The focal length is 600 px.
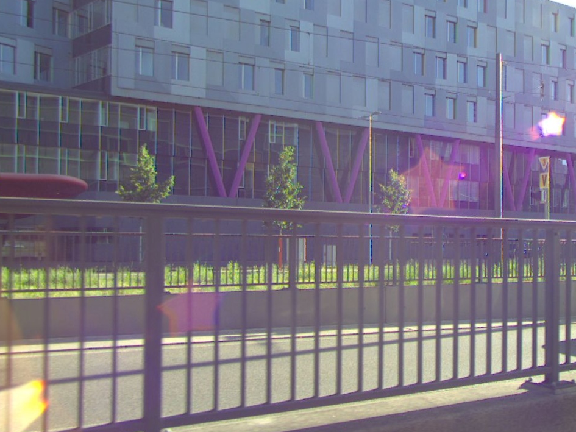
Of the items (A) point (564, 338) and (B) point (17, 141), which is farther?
(B) point (17, 141)

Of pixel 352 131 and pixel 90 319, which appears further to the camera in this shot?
pixel 352 131

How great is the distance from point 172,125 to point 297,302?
126ft

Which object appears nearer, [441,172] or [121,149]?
[121,149]

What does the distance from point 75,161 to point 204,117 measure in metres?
10.9

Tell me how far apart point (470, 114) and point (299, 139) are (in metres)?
19.8

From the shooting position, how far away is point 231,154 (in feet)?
165

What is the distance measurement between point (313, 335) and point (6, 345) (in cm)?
461

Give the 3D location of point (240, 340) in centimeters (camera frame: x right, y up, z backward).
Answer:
(-73, -191, -960)

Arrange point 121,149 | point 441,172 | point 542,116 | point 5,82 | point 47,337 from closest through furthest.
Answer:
point 47,337
point 5,82
point 121,149
point 441,172
point 542,116

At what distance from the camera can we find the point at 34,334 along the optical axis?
9551 mm

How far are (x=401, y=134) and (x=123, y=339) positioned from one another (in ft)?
167

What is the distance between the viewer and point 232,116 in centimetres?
5020

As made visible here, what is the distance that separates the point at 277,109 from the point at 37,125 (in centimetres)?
1823

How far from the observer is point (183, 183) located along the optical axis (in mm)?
48446

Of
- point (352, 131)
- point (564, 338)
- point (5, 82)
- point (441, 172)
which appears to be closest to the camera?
point (564, 338)

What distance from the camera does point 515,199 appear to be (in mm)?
63177

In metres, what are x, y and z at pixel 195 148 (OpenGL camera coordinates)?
(-7.23, 5.13, -48.72)

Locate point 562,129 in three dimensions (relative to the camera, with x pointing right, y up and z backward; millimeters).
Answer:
(31470, 9541, -66271)

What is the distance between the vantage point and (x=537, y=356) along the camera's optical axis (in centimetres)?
882

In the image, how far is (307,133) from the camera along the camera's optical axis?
2099 inches

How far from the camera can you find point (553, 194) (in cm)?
6827

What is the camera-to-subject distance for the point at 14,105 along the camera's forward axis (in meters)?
43.5
